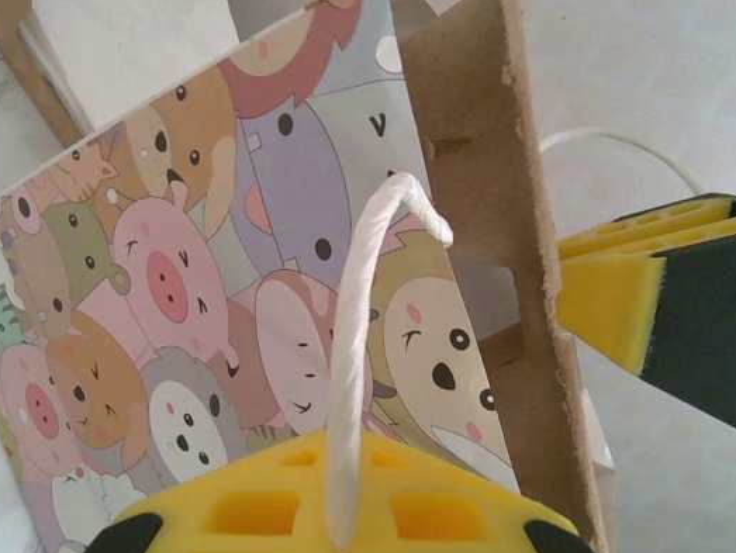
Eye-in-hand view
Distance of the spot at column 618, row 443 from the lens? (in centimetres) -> 59.6
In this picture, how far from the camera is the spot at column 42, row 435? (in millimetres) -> 245
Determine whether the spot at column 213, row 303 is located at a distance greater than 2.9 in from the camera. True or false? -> true
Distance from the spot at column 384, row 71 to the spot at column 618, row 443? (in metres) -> 0.592
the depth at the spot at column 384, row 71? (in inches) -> 4.5
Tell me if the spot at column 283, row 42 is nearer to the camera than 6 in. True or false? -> true
